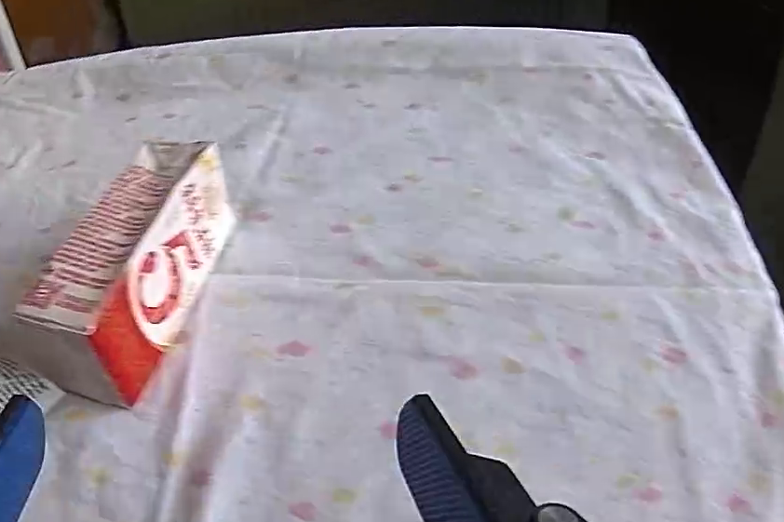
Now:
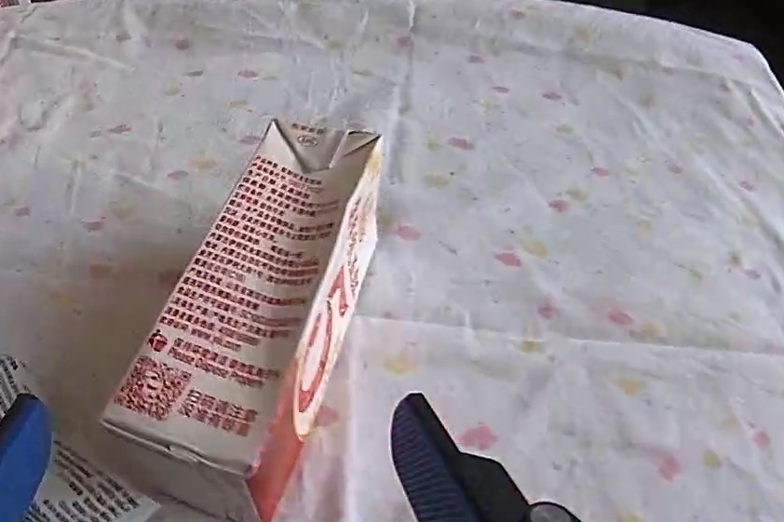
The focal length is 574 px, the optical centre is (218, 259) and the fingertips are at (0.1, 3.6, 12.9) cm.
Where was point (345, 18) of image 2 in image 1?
[244, 64]
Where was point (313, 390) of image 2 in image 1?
[163, 312]
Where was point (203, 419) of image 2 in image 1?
[68, 309]
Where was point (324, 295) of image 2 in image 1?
[156, 243]
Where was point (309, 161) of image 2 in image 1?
[165, 163]
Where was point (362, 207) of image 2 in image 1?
[201, 191]
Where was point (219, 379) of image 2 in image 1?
[81, 287]
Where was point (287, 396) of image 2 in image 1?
[122, 296]
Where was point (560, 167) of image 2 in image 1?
[404, 159]
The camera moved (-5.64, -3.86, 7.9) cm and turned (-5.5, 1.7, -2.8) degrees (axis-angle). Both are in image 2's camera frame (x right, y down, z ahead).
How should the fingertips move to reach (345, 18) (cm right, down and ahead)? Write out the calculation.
In image 1: (244, 64)
Lens distortion: too large to triangulate
Depth ≈ 30.2 cm
Right of the camera ≈ 7.3 cm
Down from the camera ≈ -13.8 cm
Offset = (right, down, depth) − fingertips = (7.3, -13.8, 30.2) − (0.1, 3.6, 12.9) = (7.2, -17.4, 17.3) cm
Is that point where the fingertips would close? no
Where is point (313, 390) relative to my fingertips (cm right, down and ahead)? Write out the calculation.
In image 1: (163, 312)
Lens distortion: small
Without the rotation = (163, 312) rotated by (5.5, -1.7, 2.8) degrees = (145, 254)
Shift in x = 145 − 313 = -168 px
Pixels from centre = 145 − 218 = -73 px
Depth = (focal length × move right − pixels from centre × move ahead) / shift = (574 × (-5.64) − (-73) × 7.9) / (-168) = (-3237.36 − (-576.7)) / (-168) = -2660.66 / (-168) = 15.8 cm
Right of the camera = (x − centre x) × depth / focal length = (313 − 218) × 15.8 / 574 = 2.6 cm
Down from the camera = (y − centre y) × depth / focal length = (390 − 259) × 15.8 / 574 = 3.6 cm
Offset = (right, down, depth) − fingertips = (2.6, 3.6, 15.8) − (0.1, 3.6, 12.9) = (2.5, 0.0, 2.9) cm
Is that point where the fingertips would close? no
